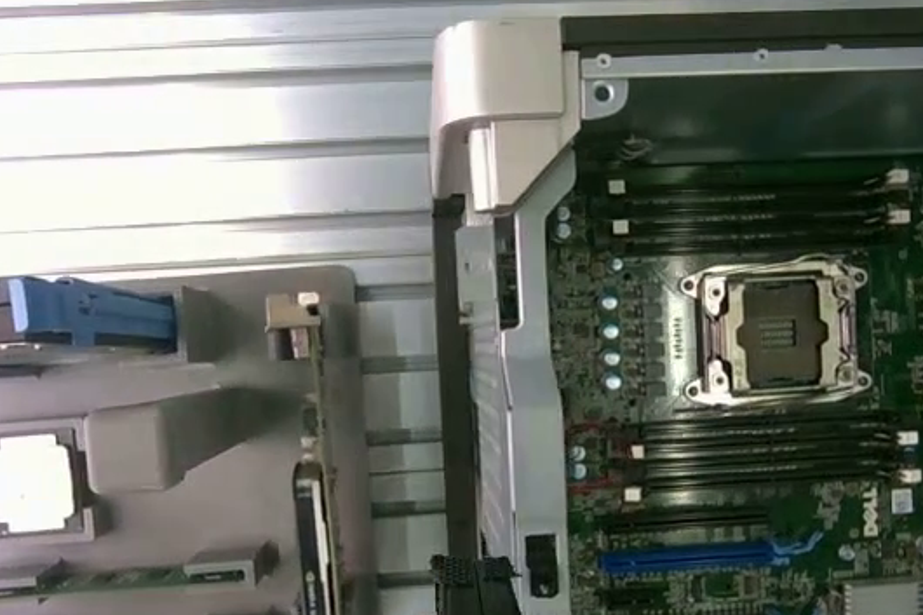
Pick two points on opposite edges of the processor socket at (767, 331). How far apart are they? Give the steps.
True size: about 8.4 cm
Edges: (701, 335), (854, 327)
Apparent size = sqrt((854 - 701)^2 + (335 - 327)^2) = 153 px
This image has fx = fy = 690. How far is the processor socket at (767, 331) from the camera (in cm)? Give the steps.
Depth = focal length * true size / apparent size = 690 * 8.4 / 153 = 37.9 cm
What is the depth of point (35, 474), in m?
0.352
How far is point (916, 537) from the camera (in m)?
0.371
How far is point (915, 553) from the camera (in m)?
0.368
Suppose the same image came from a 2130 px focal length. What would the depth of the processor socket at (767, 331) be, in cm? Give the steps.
Depth = focal length * true size / apparent size = 2130 * 8.4 / 153 = 116.9 cm
